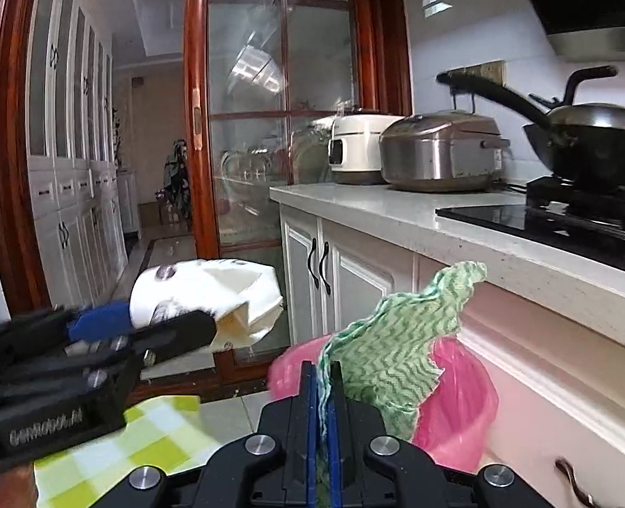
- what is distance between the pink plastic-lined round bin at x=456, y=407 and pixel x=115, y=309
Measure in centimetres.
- 38.7 cm
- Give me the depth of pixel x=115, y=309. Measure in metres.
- 0.177 m
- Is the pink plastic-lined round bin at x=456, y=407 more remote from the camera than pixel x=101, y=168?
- no
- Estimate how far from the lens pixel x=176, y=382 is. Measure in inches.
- 58.0 in
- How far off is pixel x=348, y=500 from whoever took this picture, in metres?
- 0.063 m
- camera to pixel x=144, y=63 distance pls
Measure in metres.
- 4.149 m
